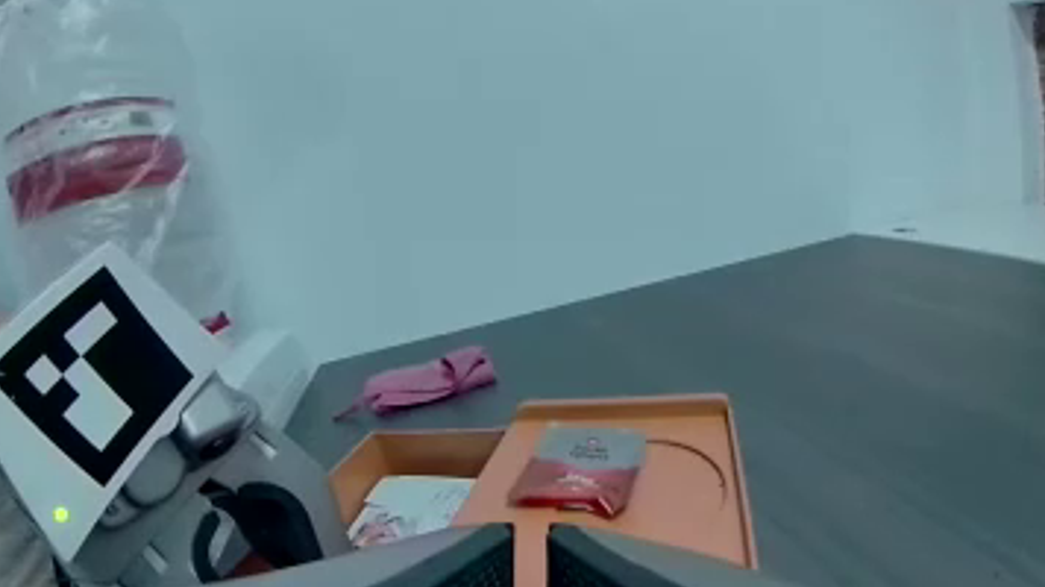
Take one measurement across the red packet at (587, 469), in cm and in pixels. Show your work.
True span ≈ 5.7 cm
Edges: (528, 461), (636, 476)
Span in pixels = √((636 − 528)² + (476 − 461)²) = 109 px
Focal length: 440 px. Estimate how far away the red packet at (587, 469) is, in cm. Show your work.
Distance = focal length × true span / span in pixels = 440 × 5.7 / 109 = 23.0 cm
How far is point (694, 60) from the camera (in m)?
0.716
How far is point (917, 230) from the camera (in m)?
0.826
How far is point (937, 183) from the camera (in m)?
0.962
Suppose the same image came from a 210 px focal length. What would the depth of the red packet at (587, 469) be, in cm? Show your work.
Distance = focal length × true span / span in pixels = 210 × 5.7 / 109 = 11.0 cm
